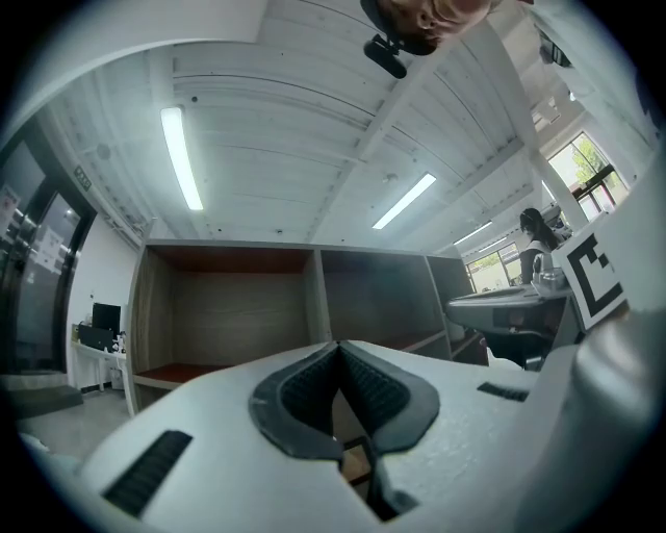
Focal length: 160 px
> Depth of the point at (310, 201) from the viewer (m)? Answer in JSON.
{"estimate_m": 2.30}
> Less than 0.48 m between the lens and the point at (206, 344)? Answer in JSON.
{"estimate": true}
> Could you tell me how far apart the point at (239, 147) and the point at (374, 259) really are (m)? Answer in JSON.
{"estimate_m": 1.92}
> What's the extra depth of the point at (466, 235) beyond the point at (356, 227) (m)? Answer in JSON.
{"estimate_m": 0.50}
